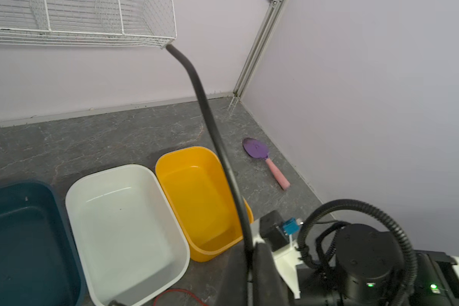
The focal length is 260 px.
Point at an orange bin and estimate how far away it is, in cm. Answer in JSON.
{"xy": [190, 173], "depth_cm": 68.1}
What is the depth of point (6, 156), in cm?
53.5
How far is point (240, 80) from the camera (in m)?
1.050
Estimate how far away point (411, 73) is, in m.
0.640
